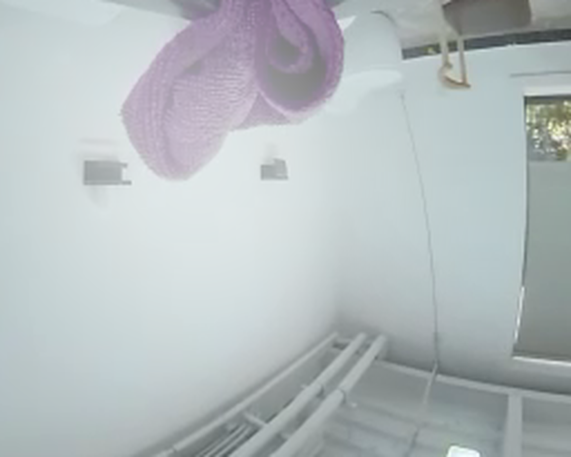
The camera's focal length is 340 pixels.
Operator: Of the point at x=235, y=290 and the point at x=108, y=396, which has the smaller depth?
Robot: That's the point at x=108, y=396.
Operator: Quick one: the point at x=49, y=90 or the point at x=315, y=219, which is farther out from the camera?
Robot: My answer is the point at x=315, y=219.
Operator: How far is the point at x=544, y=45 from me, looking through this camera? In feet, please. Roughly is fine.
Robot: It's roughly 7 ft from the lens.
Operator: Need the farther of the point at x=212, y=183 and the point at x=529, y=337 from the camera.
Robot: That's the point at x=529, y=337.
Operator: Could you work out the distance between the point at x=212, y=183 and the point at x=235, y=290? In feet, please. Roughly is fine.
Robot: Roughly 2 ft in a straight line.
